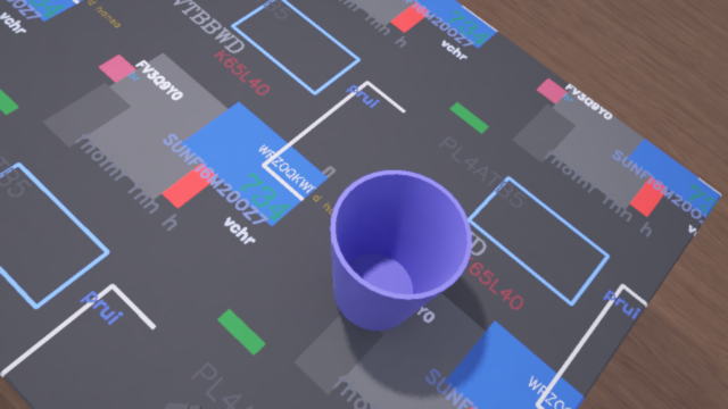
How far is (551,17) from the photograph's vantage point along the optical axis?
1.783 metres

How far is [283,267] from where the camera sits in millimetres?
499

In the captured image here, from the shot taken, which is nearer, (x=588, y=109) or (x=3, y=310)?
(x=3, y=310)

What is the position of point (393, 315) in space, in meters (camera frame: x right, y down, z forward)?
(0.019, 0.074, 0.435)

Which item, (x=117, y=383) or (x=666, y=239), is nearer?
(x=117, y=383)

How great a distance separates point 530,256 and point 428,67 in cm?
20.6

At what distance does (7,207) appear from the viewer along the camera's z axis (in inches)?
19.20

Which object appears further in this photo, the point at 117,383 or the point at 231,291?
the point at 231,291

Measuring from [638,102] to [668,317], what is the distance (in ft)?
1.911

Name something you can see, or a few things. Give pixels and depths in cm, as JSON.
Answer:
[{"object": "cup", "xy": [395, 247], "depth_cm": 50.0}]

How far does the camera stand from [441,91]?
609mm

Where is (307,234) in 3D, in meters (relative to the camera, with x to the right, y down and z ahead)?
(-0.044, 0.024, 0.515)

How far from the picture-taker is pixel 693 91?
5.674 ft

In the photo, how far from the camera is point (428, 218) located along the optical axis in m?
0.458

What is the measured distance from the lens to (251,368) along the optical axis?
18.04 inches

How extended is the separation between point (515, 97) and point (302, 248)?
0.260 metres

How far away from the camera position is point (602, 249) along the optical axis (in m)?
0.551

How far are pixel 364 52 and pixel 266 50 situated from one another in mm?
91
